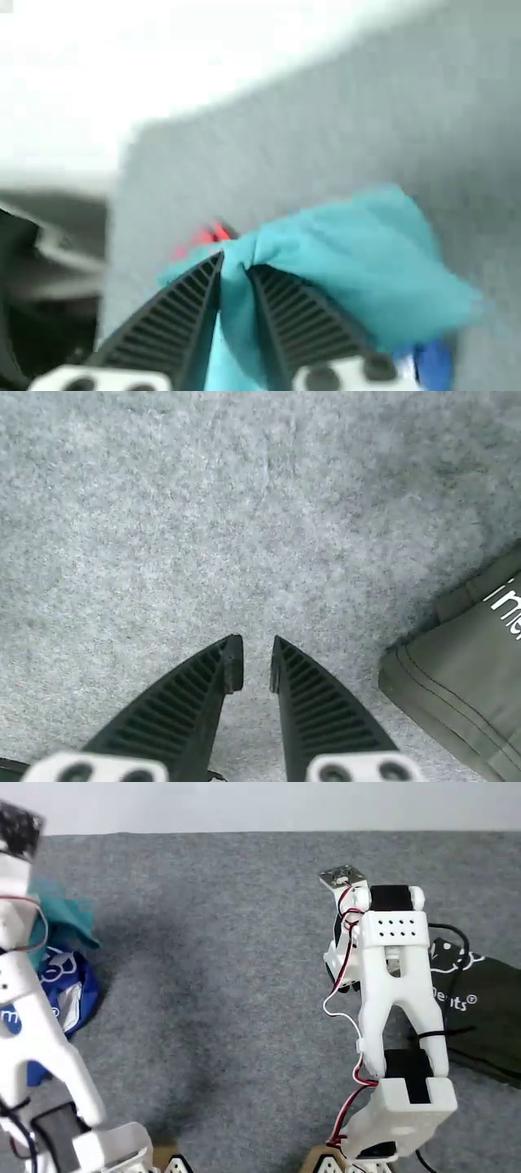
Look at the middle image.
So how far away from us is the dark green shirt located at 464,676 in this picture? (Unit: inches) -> Around 8.0 in
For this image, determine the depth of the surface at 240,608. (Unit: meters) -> Around 0.217 m
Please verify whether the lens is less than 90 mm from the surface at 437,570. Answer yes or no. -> No
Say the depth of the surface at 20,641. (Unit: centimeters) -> Around 22.9 cm
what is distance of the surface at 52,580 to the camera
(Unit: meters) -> Around 0.211 m
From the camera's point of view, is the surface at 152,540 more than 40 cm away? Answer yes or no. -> No
